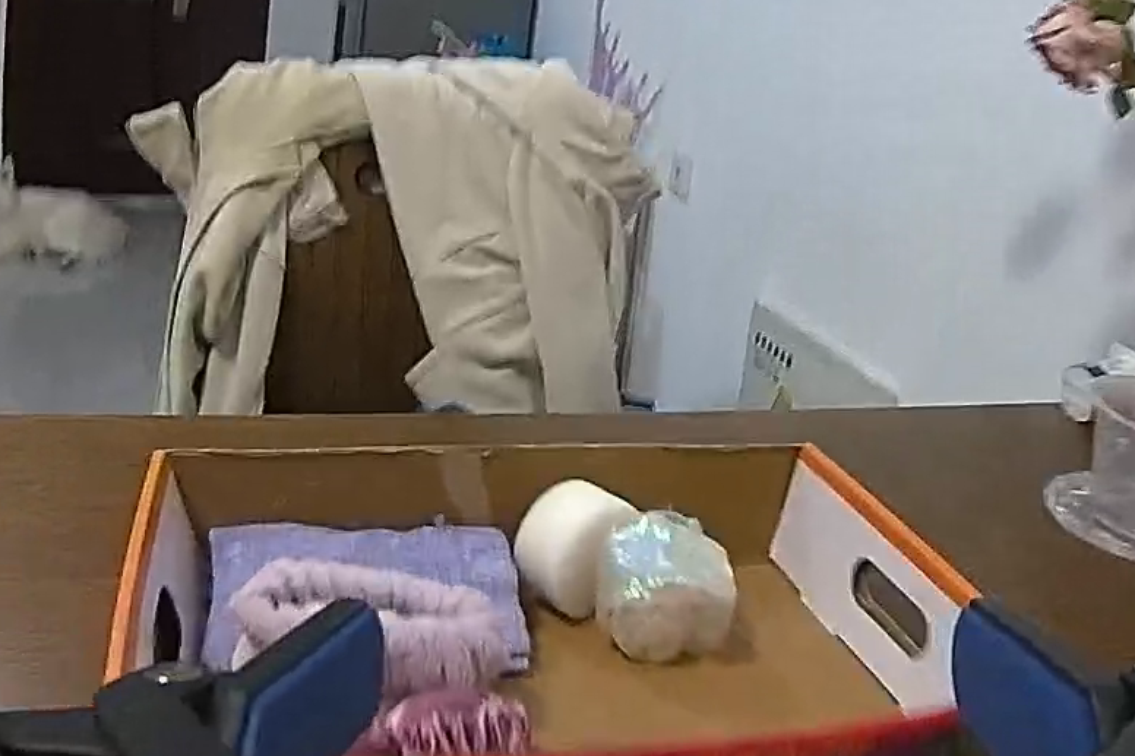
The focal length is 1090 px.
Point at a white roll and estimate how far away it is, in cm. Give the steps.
Location: (572, 550)
Opposite edges: (541, 601), (594, 484)
Span in the image = sqrt((594 - 541)^2 + (601 - 484)^2) = 128 px
True span ≈ 5.9 cm
Distance = focal length * true span / span in the image = 1090 * 5.9 / 128 = 50.2 cm
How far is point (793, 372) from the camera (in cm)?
161.6
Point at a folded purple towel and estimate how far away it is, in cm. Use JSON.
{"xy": [479, 556], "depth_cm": 47.9}
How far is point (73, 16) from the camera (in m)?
3.97
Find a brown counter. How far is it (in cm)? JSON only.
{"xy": [971, 455], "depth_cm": 77.9}
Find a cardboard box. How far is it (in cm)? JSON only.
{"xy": [832, 528], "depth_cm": 53.2}
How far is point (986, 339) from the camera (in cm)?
122.0
